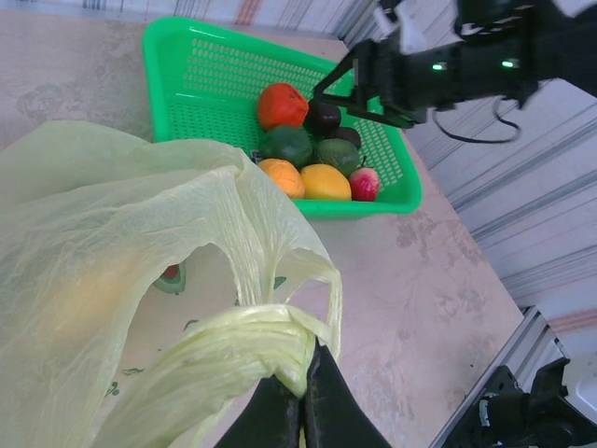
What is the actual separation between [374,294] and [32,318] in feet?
1.38

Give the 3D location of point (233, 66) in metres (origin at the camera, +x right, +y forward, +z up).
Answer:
(-0.084, 0.498, 0.213)

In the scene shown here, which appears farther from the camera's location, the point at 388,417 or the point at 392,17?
the point at 388,417

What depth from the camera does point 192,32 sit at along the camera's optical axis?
441 mm

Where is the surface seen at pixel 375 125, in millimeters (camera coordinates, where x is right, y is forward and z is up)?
(131, 589, 156)

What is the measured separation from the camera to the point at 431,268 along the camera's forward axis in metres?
0.62

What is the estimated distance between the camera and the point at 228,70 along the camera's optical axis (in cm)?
49.9

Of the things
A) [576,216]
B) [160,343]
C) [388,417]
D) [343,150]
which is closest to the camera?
[160,343]

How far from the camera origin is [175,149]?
0.29 metres

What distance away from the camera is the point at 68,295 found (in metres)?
0.20

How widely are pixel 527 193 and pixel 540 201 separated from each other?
0.085 feet

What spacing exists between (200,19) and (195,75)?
219mm

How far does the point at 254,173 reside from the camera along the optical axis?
0.878ft

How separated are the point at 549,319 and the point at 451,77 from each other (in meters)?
0.63

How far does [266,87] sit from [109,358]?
451 mm

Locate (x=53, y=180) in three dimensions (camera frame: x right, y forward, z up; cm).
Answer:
(-20.2, 30.2, 3.4)

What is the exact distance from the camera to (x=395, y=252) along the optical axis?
1.933ft

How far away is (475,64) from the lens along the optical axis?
0.32 metres

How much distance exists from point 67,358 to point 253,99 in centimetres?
44.4

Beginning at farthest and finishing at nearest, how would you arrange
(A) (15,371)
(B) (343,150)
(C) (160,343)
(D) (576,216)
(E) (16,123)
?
1. (D) (576,216)
2. (B) (343,150)
3. (E) (16,123)
4. (C) (160,343)
5. (A) (15,371)

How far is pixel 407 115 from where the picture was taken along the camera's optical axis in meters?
0.38

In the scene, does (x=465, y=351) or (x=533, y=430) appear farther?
(x=465, y=351)

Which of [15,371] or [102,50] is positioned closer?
[15,371]
